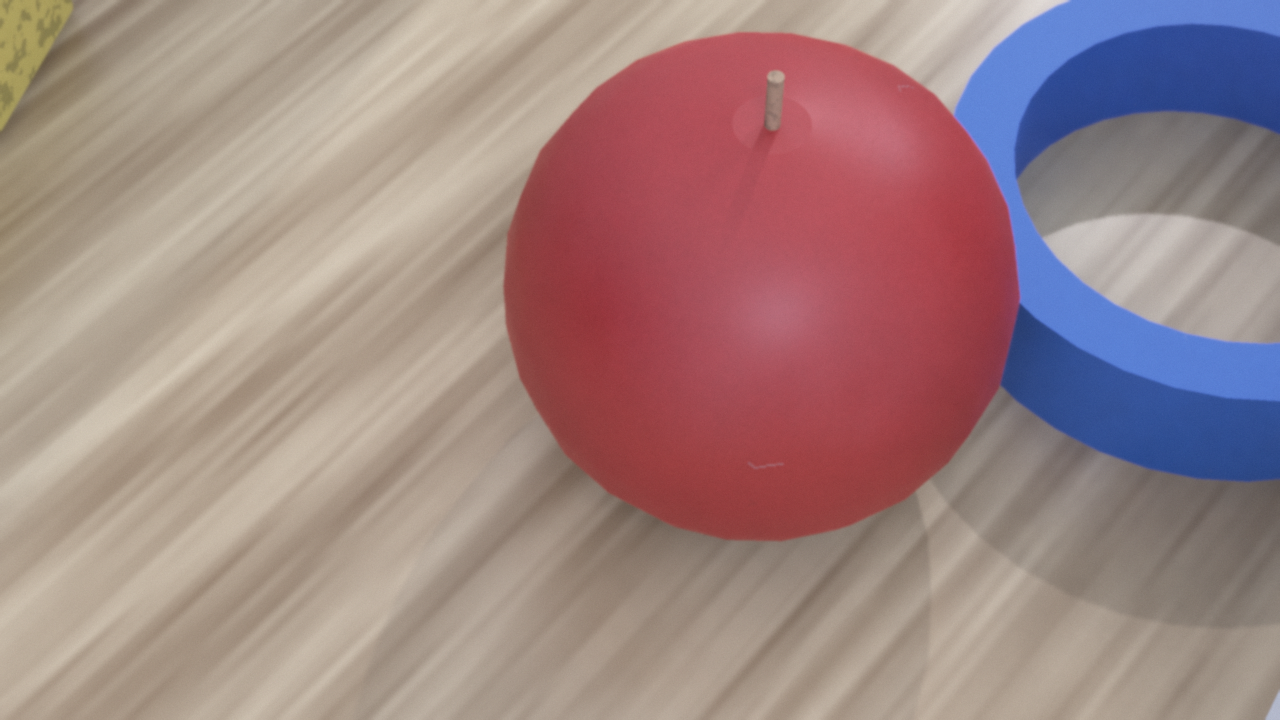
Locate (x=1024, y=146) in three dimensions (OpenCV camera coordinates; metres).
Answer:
(0.073, -0.040, 0.426)

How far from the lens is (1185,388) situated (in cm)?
37.4

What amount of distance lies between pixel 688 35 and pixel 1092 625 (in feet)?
0.50

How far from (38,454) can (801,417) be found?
0.469ft

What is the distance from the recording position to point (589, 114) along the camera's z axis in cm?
35.2

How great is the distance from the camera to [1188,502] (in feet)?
1.28

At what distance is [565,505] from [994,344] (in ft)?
0.27

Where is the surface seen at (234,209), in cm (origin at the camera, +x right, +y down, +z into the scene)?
(-7.7, -2.9, 42.7)

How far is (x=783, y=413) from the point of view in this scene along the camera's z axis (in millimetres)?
331

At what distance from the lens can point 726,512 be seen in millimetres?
346

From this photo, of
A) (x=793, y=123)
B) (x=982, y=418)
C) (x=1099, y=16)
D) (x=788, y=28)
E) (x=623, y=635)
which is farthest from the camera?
(x=788, y=28)

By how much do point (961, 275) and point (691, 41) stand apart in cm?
6.0

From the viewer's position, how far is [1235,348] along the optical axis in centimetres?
37.9

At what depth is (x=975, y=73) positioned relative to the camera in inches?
16.41

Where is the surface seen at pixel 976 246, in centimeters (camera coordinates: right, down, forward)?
(5.1, -1.7, 34.1)

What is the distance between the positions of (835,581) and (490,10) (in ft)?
0.49

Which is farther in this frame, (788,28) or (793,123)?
(788,28)

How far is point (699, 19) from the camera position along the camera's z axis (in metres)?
0.46

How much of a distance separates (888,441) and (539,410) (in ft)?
0.19

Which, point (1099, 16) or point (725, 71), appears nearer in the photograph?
point (725, 71)

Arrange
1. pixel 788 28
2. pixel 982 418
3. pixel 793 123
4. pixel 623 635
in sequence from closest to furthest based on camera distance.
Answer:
pixel 793 123
pixel 623 635
pixel 982 418
pixel 788 28

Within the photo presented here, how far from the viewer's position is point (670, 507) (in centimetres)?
35.1
